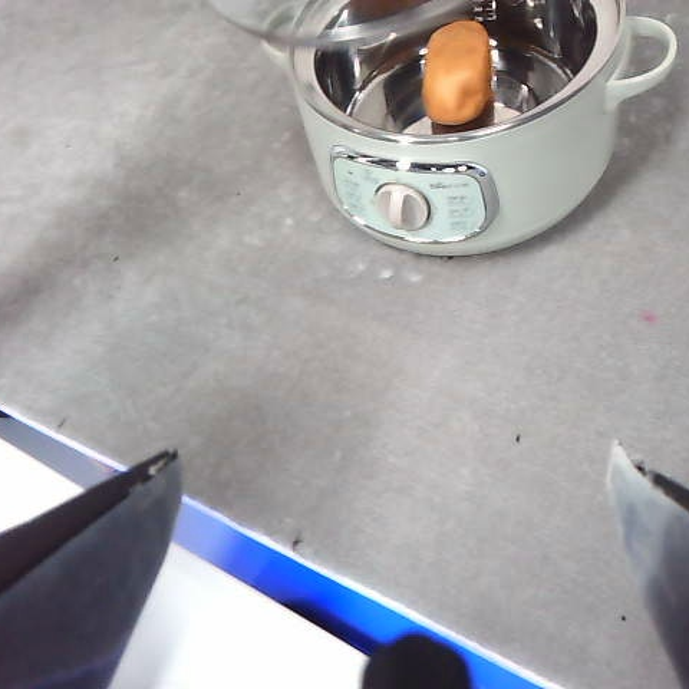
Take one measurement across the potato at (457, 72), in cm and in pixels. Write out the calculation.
Actual size ≈ 5.3 cm
Opposite edges: (423, 74), (492, 72)
Apparent size = √((492 - 423)² + (74 - 72)²) = 69 px
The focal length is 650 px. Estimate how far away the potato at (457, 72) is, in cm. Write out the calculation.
Distance from the camera = focal length · actual size / apparent size = 650 · 5.3 / 69 = 49.9 cm
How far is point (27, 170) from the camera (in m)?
0.655
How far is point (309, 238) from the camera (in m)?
0.556
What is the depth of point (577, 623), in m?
0.378
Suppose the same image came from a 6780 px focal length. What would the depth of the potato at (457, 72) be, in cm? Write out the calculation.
Distance from the camera = focal length · actual size / apparent size = 6780 · 5.3 / 69 = 520.8 cm
